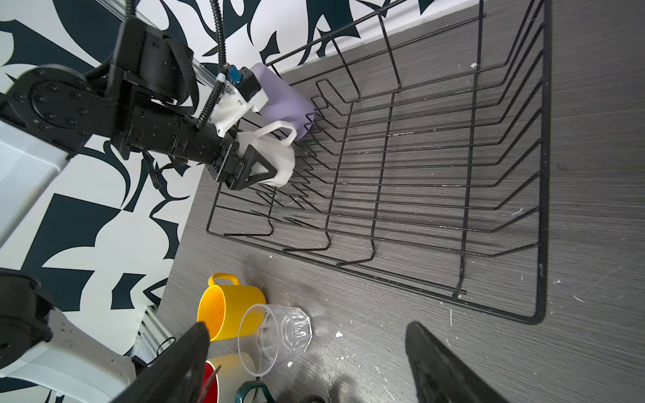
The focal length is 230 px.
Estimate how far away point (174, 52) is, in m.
0.244
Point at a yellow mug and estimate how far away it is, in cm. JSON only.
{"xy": [227, 301], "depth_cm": 35.5}
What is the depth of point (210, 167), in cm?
33.5
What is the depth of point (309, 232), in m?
0.408
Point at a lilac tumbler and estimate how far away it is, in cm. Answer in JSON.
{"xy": [287, 106], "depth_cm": 39.4}
